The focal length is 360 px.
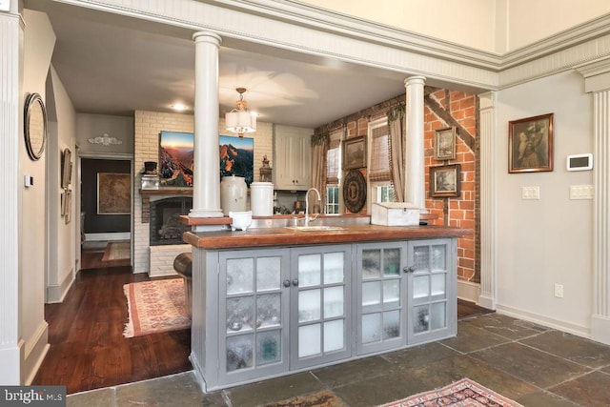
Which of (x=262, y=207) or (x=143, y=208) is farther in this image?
(x=143, y=208)

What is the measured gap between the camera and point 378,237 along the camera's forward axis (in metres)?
2.72

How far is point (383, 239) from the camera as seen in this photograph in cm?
279

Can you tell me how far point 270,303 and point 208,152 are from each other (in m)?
1.20

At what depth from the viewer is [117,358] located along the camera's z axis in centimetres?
280

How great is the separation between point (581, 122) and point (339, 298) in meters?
2.74

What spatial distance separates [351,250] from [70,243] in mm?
4835

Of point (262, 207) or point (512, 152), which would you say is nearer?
point (262, 207)

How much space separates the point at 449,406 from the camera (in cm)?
211

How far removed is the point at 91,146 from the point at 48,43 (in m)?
3.66

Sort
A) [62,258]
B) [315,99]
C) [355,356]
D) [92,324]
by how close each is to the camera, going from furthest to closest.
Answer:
[315,99], [62,258], [92,324], [355,356]

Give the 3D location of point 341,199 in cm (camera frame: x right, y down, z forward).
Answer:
(70, -7, 687)

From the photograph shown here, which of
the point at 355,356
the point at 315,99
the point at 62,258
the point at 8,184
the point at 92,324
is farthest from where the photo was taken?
the point at 315,99

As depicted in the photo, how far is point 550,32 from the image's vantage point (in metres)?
3.46

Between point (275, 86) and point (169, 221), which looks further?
point (169, 221)

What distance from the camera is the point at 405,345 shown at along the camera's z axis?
9.62 ft

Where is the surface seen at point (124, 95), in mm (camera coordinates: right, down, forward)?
(-2717, -1620, 5406)

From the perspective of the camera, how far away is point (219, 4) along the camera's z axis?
2.65 metres

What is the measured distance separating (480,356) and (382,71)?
262 centimetres

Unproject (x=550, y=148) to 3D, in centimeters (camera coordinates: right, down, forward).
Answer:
(237, -53, 347)

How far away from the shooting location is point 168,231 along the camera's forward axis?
21.4ft

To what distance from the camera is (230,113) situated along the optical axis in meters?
4.66

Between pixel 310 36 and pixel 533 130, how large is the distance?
8.02 ft
